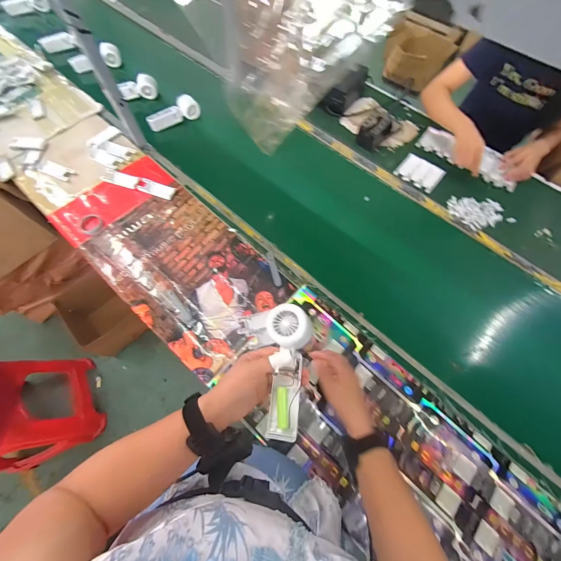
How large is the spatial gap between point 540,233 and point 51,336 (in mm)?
2000

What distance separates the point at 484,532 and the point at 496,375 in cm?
69.4

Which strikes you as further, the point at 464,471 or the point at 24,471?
the point at 24,471

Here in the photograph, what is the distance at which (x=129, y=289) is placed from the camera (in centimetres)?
66.3

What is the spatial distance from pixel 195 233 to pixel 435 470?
2.482ft

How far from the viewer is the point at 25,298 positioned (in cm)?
116.4

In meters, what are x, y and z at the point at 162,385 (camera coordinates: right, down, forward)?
(-0.570, 0.509, 1.296)

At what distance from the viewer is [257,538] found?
20.6 centimetres

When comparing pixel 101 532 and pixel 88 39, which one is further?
pixel 88 39

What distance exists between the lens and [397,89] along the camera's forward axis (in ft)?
6.716

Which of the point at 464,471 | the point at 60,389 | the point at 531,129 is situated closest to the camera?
the point at 464,471

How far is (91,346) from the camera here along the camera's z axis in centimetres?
114.1

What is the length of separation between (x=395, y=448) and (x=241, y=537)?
1.489 feet

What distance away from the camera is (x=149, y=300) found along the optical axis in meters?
0.644

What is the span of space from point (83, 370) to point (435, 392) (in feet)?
4.435

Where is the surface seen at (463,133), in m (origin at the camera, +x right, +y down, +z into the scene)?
(0.528, -0.424, 0.771)

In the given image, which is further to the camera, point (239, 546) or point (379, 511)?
point (379, 511)

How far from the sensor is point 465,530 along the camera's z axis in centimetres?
48.5

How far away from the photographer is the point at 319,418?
557mm

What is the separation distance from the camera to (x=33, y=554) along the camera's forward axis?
205 millimetres

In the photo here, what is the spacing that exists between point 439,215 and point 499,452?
582 mm

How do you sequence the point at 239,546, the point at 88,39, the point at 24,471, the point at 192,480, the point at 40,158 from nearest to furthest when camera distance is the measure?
the point at 239,546 < the point at 192,480 < the point at 88,39 < the point at 40,158 < the point at 24,471

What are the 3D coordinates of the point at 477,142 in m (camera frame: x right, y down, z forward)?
(0.556, -0.390, 0.754)
